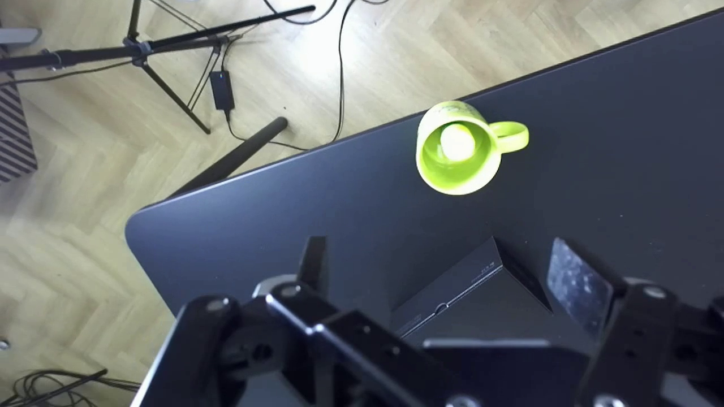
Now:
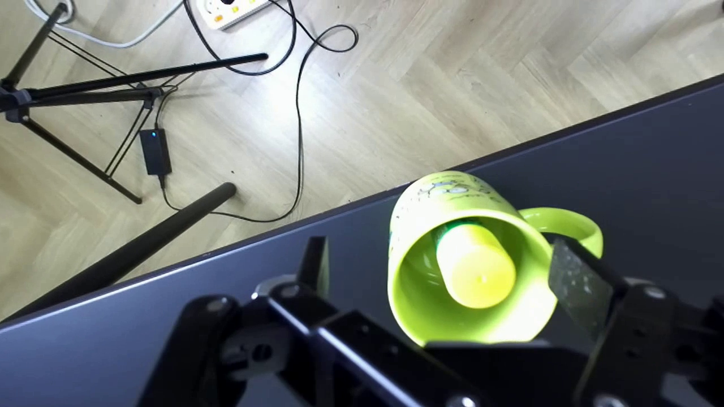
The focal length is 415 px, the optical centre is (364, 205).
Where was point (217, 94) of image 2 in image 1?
[272, 41]
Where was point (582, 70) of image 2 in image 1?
[588, 20]
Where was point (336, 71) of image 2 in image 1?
[374, 21]
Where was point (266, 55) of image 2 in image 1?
[314, 7]
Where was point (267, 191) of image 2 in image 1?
[313, 124]
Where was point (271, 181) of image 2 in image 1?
[316, 116]
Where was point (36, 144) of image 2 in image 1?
[124, 83]
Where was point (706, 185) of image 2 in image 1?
[603, 110]
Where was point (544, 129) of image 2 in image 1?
hidden
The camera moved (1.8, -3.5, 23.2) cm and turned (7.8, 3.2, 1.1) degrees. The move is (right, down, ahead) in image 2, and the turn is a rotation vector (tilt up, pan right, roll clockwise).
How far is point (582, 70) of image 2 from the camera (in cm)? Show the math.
Same point in image 1: (588, 20)
Lens distortion: small
Without the rotation = (588, 20) rotated by (-7.8, -3.2, -1.1) degrees = (546, 84)
Parallax in x = 546 - 582 = -36 px
Pixels from centre = 546 - 364 = 182 px
Depth = (focal length * move right - pixels from centre * move ahead) / parallax = (415 * 1.8 - 182 * 23.2) / (-36) = (747 - 4222.4) / (-36) = -3475.4 / (-36) = 96.5 cm
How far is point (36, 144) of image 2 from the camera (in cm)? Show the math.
Same point in image 1: (124, 83)
Lens distortion: small
Without the rotation = (124, 83) rotated by (-7.8, -3.2, -1.1) degrees = (98, 144)
Parallax in x = 98 - 36 = 62 px
Pixels from centre = 98 - 364 = -266 px
Depth = (focal length * move right - pixels from centre * move ahead) / parallax = (415 * 1.8 - (-266) * 23.2) / 62 = (747 - (-6171.2)) / 62 = 6918.2 / 62 = 111.6 cm
